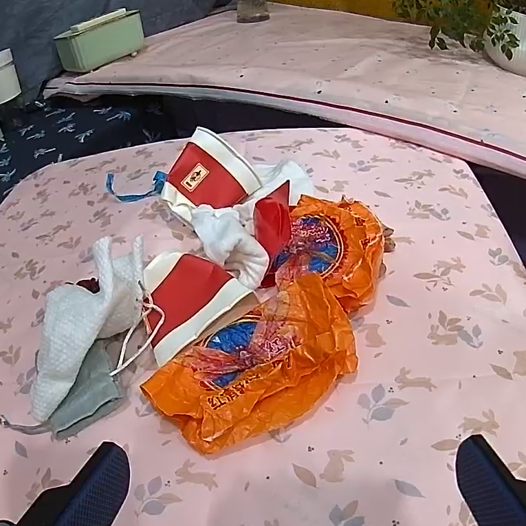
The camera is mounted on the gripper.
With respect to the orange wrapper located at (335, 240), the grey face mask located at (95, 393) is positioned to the left in the frame.
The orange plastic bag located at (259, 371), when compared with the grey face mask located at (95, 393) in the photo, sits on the right.
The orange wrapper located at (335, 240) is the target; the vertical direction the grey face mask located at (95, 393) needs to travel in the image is up.
